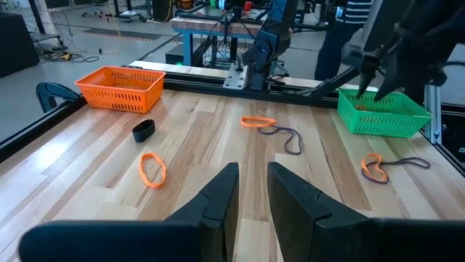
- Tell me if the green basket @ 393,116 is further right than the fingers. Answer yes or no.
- Yes
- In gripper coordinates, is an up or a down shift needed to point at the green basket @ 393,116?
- It's down.
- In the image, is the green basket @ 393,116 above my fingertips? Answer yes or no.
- Yes.
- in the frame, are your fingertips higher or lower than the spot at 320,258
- The fingertips are higher in the frame.
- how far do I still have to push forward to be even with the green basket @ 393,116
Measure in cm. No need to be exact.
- The green basket @ 393,116: 33 centimeters.
